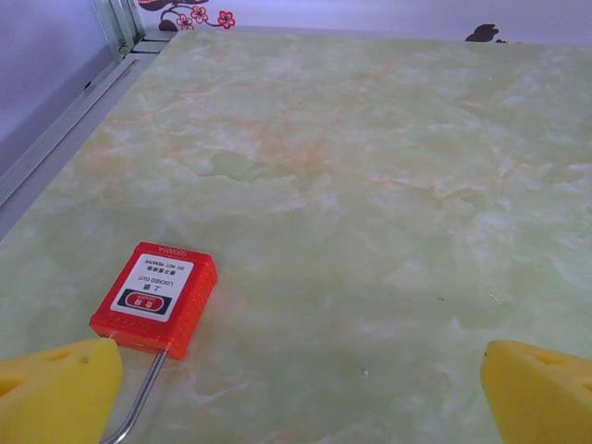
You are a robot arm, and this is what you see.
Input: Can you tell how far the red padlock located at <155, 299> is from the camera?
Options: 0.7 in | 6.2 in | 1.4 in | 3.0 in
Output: 6.2 in
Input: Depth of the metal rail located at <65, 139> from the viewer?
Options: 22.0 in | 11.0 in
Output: 11.0 in
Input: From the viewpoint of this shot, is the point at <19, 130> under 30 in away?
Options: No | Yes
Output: Yes
